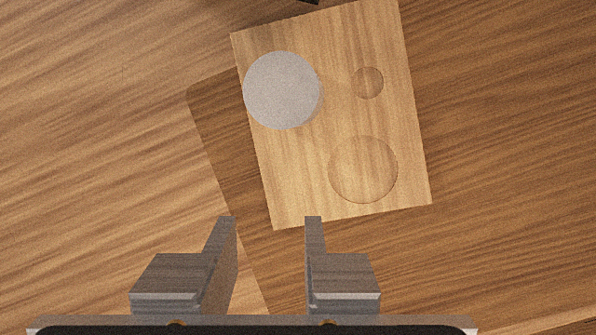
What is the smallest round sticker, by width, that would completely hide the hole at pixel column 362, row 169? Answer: 1.8 inches
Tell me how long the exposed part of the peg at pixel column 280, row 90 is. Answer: 1.9 inches
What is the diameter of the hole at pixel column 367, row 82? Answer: 0.8 inches
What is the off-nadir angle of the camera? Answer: 11°
